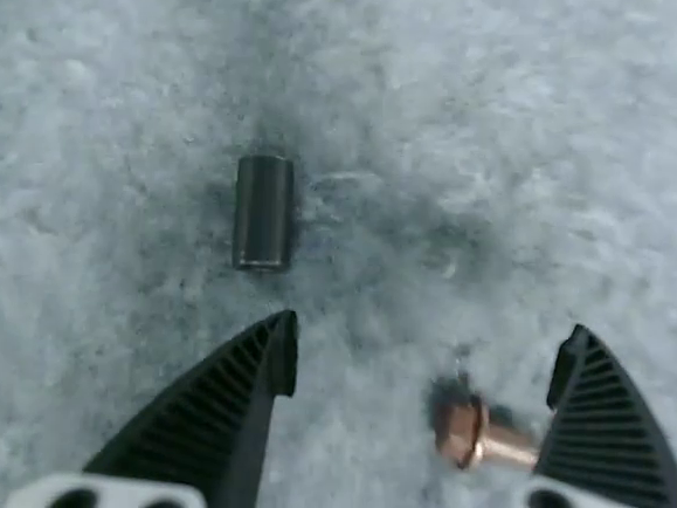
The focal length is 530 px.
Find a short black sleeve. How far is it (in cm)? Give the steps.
Pixel: (263, 211)
Edge pixels: (261, 268), (267, 155)
Size in the image = √((267 - 261)² + (268 - 155)²) = 113 px
Real size ≈ 3.5 cm
Distance = focal length · real size / size in the image = 530 · 3.5 / 113 = 16.4 cm
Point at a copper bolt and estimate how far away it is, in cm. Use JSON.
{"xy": [477, 436], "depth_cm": 13.9}
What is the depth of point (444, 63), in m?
0.180
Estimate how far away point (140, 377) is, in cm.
15.8
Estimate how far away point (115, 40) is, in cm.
18.7
